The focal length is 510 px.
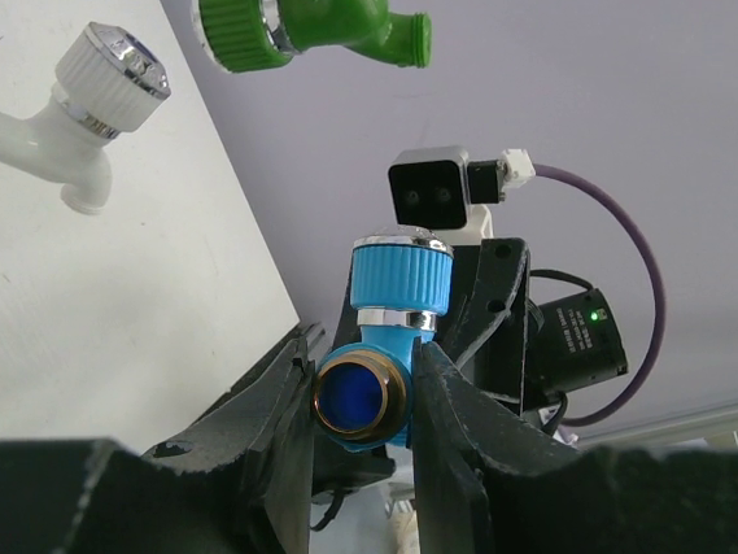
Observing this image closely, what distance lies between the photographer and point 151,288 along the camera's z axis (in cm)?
45.6

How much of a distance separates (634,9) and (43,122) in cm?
62.2

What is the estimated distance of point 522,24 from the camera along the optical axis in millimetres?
613

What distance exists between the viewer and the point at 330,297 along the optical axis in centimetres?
78.0

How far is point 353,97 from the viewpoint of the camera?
686 millimetres

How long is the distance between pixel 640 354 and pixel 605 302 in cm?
47.5

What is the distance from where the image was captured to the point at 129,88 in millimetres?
203

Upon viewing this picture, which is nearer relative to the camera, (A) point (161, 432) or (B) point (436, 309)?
(B) point (436, 309)

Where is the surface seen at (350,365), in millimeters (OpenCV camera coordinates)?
(-5, 24, 138)

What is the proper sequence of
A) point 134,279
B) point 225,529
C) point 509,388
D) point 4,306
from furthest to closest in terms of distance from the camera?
point 134,279, point 4,306, point 509,388, point 225,529

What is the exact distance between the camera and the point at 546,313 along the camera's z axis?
1.047ft

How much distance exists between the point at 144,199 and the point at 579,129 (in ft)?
1.671

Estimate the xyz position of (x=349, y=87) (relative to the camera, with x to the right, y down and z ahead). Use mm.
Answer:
(-26, -251, 683)

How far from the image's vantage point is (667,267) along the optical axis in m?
0.656

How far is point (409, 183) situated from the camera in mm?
290

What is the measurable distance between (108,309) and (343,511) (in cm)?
39.2

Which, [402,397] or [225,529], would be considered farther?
[402,397]
